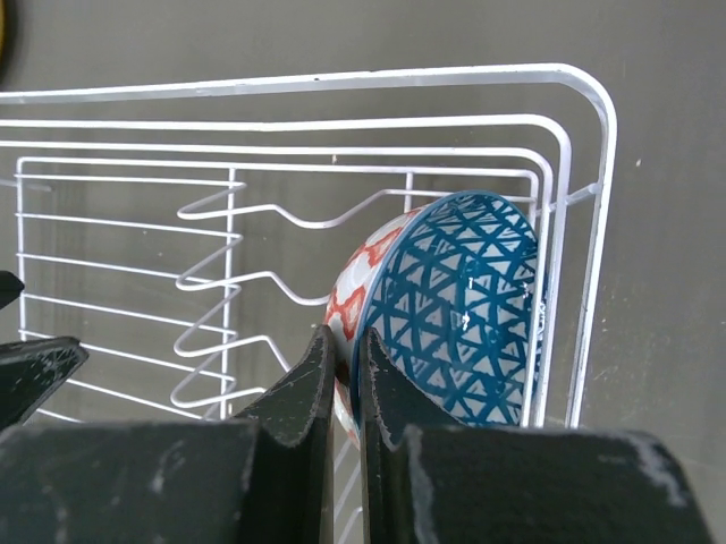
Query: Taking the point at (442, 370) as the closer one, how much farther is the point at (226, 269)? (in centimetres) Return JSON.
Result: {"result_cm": 10.8}
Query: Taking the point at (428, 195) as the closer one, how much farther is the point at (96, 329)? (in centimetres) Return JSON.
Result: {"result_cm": 8.5}
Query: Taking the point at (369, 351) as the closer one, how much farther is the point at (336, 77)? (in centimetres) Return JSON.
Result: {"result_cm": 15.4}
